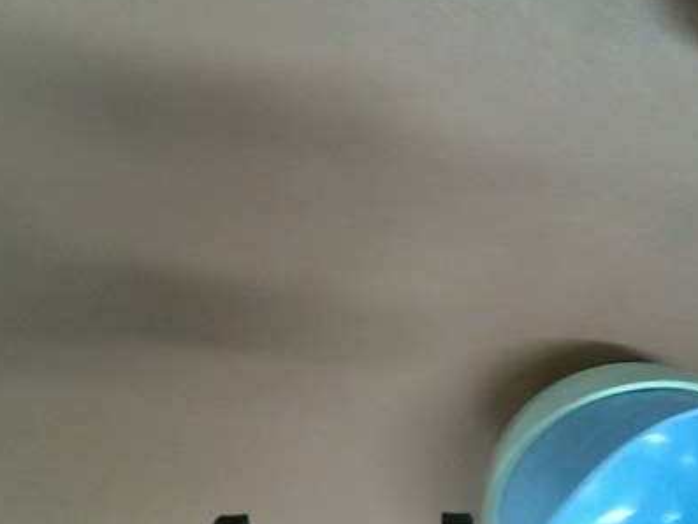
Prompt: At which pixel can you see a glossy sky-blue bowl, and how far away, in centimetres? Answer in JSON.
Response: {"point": [647, 505], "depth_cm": 32.6}

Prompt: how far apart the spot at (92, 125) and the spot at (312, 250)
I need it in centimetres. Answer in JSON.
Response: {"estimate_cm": 10.6}

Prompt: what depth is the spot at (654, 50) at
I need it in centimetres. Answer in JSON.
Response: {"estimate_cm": 27.8}

